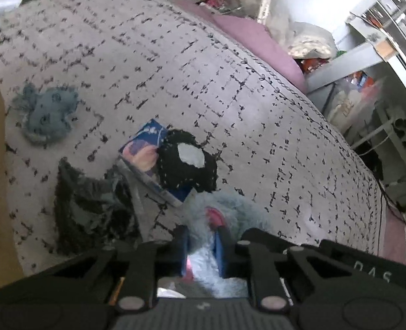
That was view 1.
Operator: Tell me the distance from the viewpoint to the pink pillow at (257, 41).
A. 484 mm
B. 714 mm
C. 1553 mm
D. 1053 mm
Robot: A
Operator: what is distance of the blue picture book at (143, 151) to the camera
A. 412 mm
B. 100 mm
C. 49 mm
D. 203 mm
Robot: D
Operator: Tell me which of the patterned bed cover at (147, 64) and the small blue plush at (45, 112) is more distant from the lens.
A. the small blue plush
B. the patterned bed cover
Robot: B
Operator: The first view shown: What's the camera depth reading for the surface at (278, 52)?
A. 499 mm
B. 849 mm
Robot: A
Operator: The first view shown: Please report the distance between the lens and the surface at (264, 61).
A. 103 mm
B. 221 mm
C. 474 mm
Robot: C
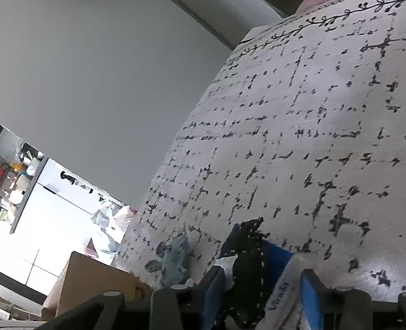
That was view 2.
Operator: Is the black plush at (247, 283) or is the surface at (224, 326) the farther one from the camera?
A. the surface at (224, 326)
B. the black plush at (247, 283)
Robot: A
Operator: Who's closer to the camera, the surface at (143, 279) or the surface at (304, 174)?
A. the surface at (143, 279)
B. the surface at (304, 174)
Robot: B
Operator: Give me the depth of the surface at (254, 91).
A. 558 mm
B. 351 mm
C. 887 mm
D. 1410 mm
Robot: B
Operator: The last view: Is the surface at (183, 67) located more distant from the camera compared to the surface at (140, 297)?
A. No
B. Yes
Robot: B
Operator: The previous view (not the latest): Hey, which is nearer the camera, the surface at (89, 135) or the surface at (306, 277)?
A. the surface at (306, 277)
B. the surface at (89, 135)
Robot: A
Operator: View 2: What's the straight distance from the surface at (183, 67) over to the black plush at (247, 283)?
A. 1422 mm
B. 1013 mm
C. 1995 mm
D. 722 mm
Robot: A
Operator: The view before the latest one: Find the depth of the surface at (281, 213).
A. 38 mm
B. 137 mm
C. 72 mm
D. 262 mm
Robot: D
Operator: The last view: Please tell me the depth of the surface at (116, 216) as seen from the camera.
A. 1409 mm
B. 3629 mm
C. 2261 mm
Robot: A
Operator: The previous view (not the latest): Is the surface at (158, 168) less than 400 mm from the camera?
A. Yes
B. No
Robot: A
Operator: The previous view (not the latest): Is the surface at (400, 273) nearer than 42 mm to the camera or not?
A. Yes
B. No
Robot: B
